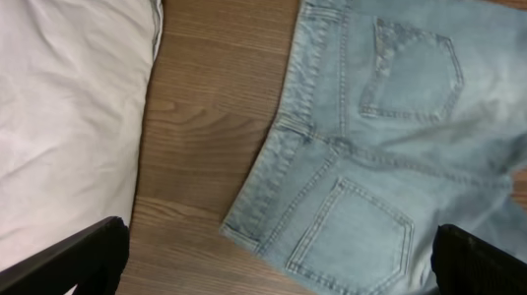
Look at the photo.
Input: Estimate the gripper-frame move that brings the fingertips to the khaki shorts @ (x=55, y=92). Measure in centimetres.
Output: Go 25.5 cm left, 5.4 cm down and 26.3 cm forward.
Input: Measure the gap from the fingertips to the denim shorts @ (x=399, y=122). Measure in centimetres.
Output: Close to 35.7 cm.
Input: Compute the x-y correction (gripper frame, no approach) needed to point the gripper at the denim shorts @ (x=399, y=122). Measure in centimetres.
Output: To line the gripper up with the denim shorts @ (x=399, y=122) in its own frame, it should move 15.2 cm right and 11.0 cm down.
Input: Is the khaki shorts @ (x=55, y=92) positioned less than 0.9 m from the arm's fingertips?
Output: yes
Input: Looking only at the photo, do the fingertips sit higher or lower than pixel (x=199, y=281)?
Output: The fingertips are higher in the photo.
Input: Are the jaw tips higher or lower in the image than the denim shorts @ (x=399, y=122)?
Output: In the image, the jaw tips appear lower than the denim shorts @ (x=399, y=122).
